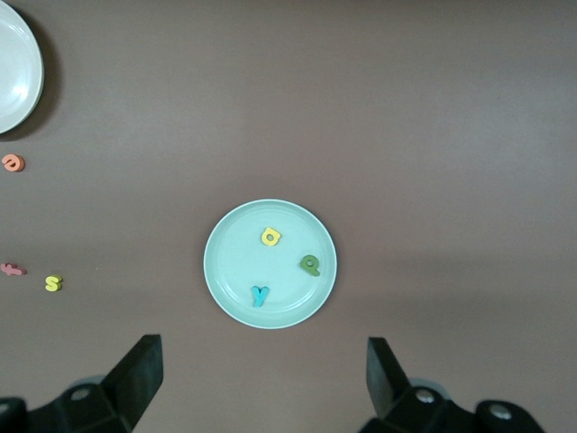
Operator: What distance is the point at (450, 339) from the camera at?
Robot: Approximately 55.7 cm.
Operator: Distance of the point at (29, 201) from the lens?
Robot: The point at (29, 201) sits about 53.9 cm away.
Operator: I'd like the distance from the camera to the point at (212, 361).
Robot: 56.7 cm or so.
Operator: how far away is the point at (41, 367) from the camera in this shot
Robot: 57.3 cm or so.
